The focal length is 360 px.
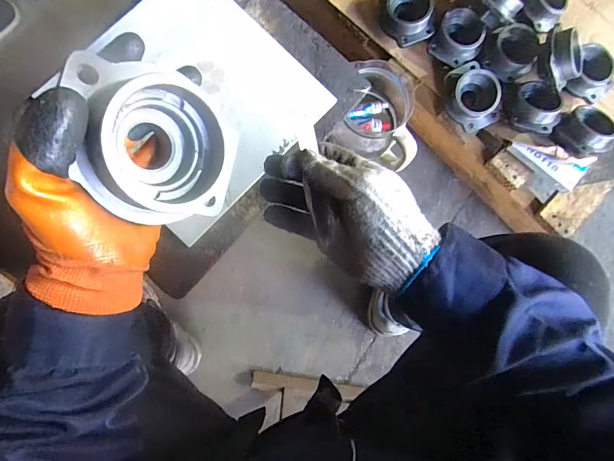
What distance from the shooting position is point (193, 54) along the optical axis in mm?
527

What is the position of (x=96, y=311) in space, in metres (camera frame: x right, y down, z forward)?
(-0.137, 0.053, 0.231)

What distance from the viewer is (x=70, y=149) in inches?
7.43

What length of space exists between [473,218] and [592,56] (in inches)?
15.51

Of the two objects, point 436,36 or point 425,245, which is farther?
point 436,36

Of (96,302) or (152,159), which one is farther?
(152,159)

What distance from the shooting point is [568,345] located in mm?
245

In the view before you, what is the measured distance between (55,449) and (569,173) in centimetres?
91.3

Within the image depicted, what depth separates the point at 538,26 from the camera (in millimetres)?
733

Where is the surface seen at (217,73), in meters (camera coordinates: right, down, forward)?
(-0.131, -0.230, 0.523)

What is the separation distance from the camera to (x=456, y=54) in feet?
2.294

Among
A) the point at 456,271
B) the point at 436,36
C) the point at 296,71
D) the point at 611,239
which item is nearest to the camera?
the point at 456,271

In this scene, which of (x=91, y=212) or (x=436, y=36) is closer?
(x=91, y=212)

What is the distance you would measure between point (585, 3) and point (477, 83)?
373 mm

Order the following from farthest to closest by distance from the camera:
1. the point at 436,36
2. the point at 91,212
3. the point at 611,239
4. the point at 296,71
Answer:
the point at 611,239 → the point at 436,36 → the point at 296,71 → the point at 91,212

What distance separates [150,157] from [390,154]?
0.618m

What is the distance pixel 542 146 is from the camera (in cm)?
71.3

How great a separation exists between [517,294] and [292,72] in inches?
17.39

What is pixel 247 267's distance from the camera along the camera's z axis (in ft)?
2.588

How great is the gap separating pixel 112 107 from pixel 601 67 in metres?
0.923

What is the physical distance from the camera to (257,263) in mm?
787

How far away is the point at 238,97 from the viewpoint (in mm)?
522

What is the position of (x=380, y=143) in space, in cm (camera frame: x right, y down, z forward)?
(14.6, -17.3, 70.5)
